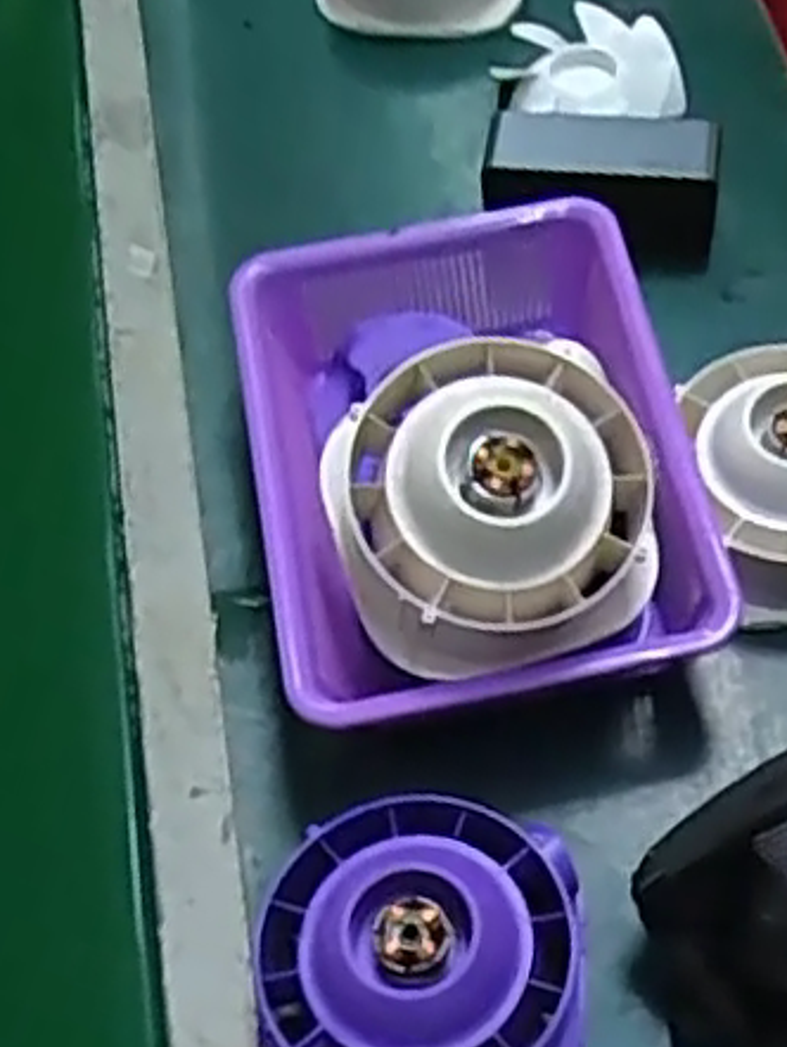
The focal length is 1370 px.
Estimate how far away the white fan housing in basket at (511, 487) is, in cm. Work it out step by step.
Edges: (483, 334), (483, 677)
Physical size ≈ 14.7 cm
Size in pixels = 677 − 334 = 343 px
Distance = focal length × physical size ÷ size in pixels = 1370 × 14.7 ÷ 343 = 58.7 cm
